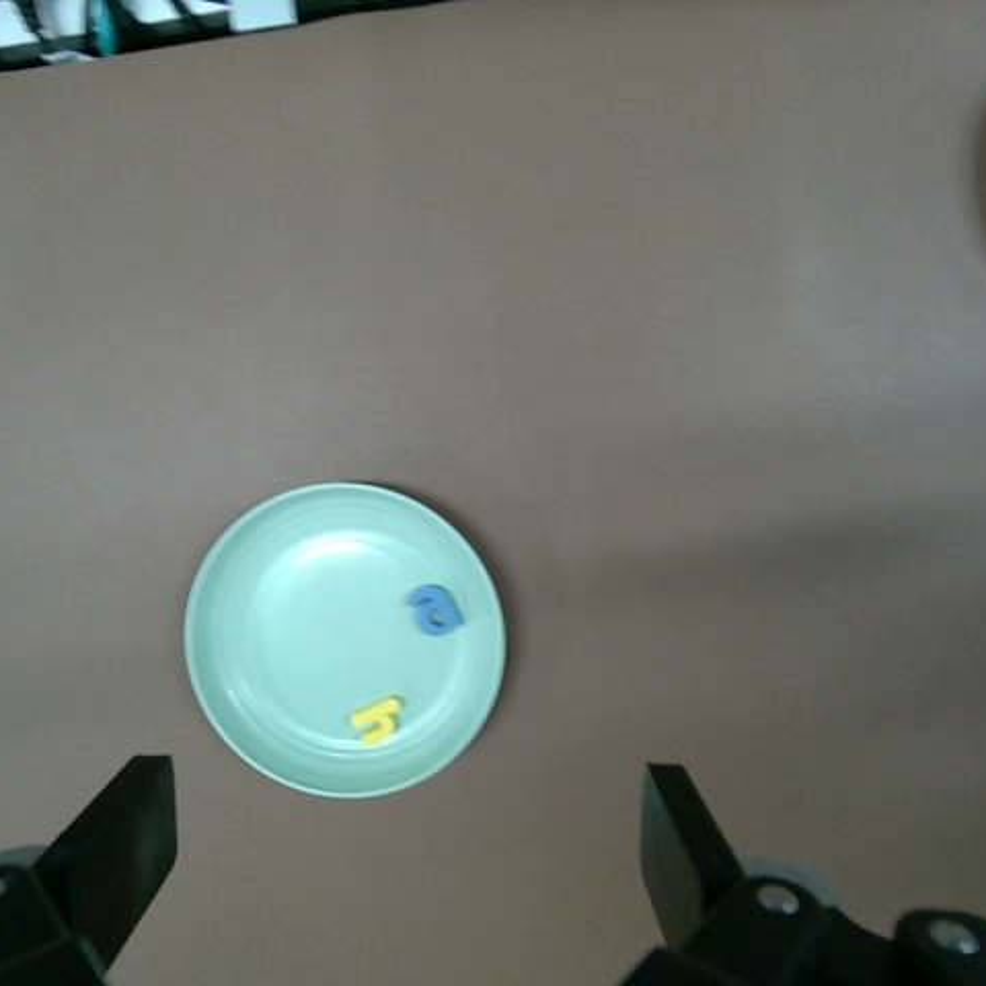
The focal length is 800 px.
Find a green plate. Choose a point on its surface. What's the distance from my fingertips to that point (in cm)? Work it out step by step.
Where the fingertips would meet: pixel (410, 802), depth ≈ 16.4 cm
Green plate: pixel (342, 617), depth ≈ 51.8 cm
Forward = object depth - fingertip depth = 51.8 - 16.4 = 35.4 cm
Right of the fingertips ≈ -6.6 cm
Down from the fingertips ≈ 1.3 cm
Total distance = √(forward² + right² + down²) = √(35.4² + (-6.6)² + 1.3²) = 36.0 cm
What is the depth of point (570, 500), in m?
0.51
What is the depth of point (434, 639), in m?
0.52
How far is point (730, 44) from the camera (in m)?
0.48
